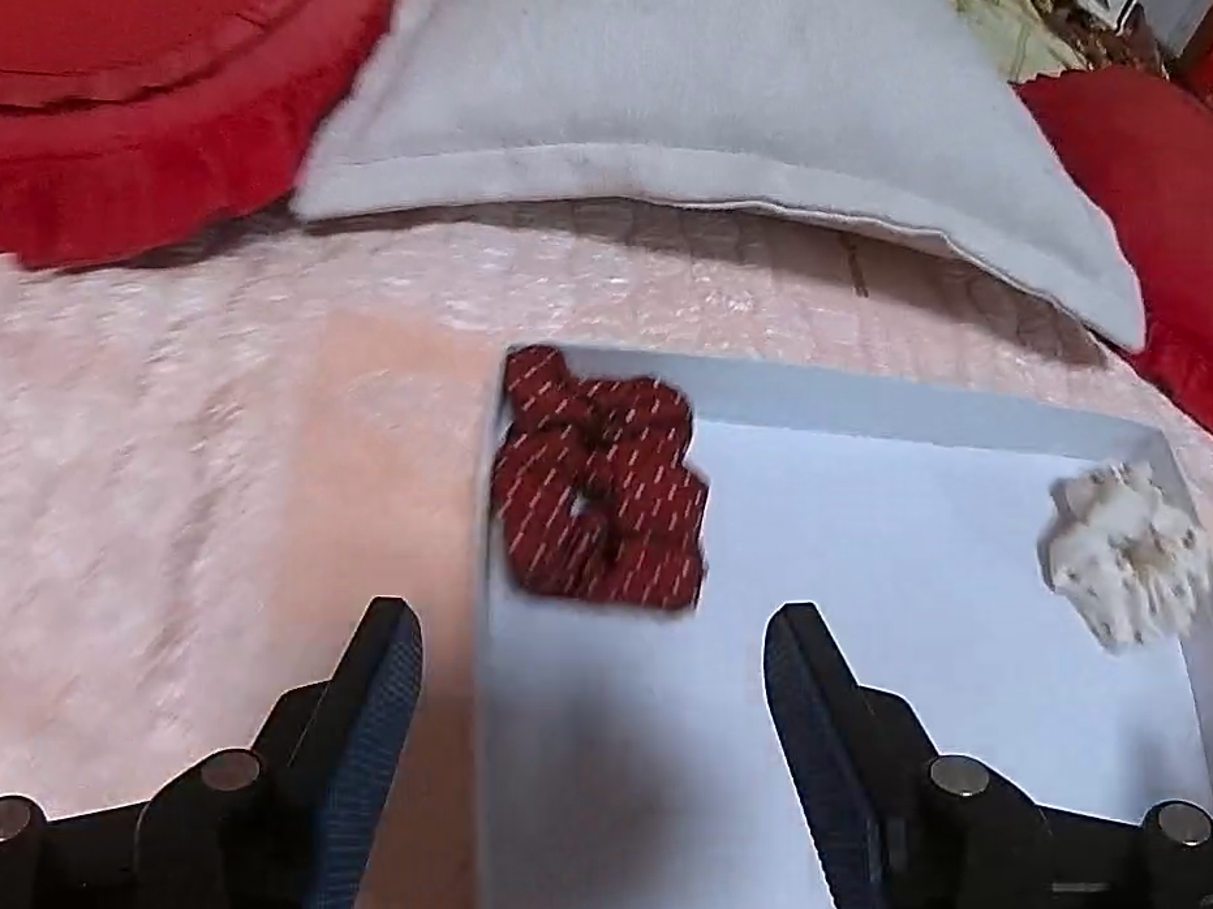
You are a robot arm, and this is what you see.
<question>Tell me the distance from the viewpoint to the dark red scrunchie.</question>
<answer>Around 26.0 cm.</answer>
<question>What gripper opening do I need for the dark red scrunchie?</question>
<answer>Around 7.2 cm.</answer>
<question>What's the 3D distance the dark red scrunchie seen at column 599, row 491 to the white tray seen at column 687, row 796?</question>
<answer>Around 10.3 cm.</answer>
